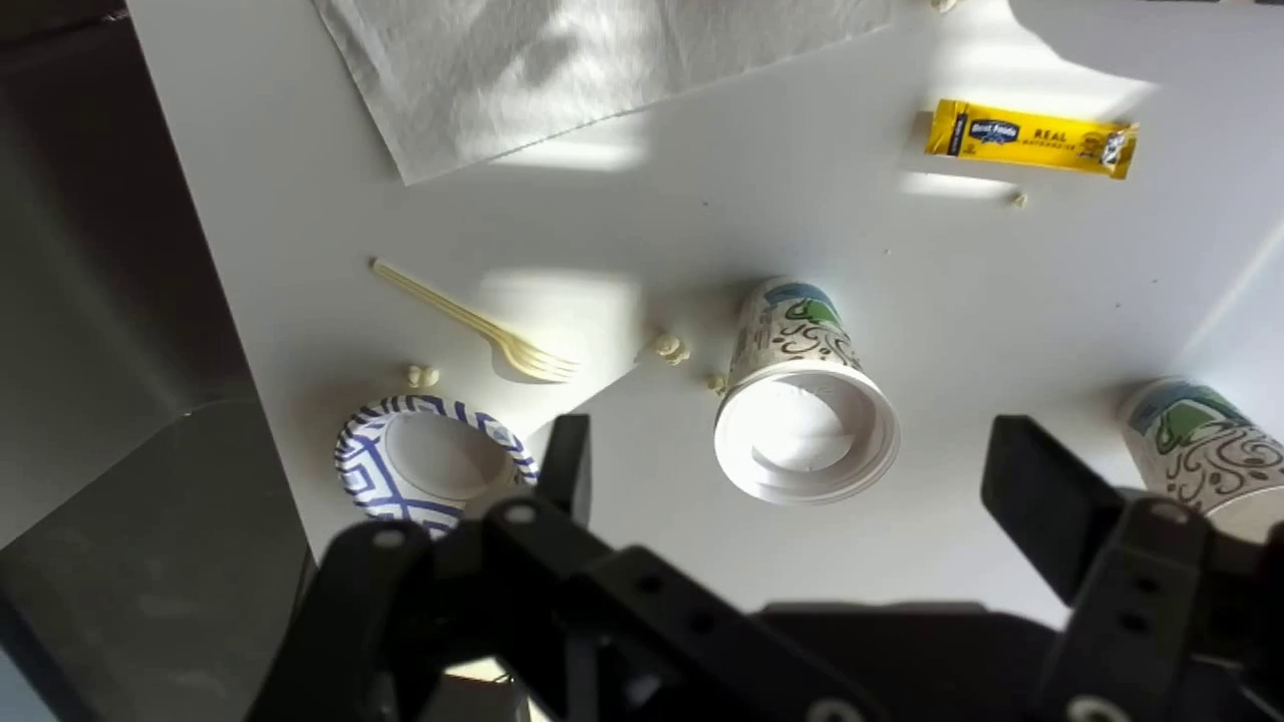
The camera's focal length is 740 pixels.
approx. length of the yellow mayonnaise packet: 11cm
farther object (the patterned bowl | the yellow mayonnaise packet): the patterned bowl
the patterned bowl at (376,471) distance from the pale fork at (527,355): 17cm
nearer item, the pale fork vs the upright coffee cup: the upright coffee cup
